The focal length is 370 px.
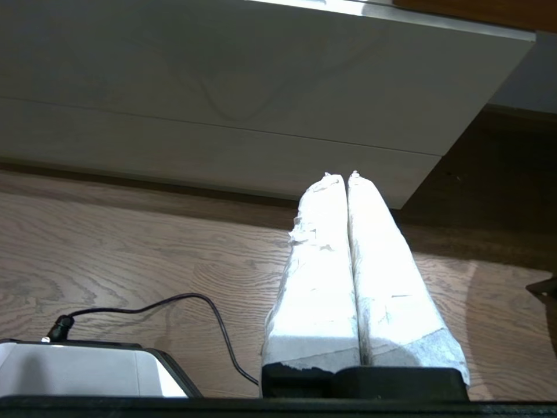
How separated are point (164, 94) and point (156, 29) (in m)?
0.131

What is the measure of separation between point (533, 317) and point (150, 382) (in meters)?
0.829

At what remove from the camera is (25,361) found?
59.6 centimetres

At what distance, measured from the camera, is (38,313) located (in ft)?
2.853

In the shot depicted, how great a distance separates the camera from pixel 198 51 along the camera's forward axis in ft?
1.526

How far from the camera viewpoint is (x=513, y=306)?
2.741 ft

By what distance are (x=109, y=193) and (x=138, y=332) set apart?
35.0cm

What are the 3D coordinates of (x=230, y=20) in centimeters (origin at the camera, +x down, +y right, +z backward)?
(-20.3, -5.0, -40.9)

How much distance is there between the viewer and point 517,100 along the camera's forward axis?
95.6cm

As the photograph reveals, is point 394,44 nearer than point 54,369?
Yes

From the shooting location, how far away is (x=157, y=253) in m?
0.911

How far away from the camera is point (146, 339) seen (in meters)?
0.841

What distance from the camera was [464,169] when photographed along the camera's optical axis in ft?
3.172

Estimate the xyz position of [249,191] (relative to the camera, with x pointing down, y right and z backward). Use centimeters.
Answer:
(-4.1, -6.6, -88.6)

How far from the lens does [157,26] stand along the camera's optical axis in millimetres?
436

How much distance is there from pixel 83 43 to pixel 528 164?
1048 mm

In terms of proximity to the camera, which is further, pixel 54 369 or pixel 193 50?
pixel 54 369

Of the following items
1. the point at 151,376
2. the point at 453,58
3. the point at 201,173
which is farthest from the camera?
the point at 201,173

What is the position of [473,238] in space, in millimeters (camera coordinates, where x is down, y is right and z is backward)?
(75, 490, -896)

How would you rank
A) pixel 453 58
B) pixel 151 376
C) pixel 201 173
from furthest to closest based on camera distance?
1. pixel 201 173
2. pixel 151 376
3. pixel 453 58

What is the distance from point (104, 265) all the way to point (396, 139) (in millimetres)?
715

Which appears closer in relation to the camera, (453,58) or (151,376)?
(453,58)

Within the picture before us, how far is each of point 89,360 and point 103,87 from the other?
16.10 inches
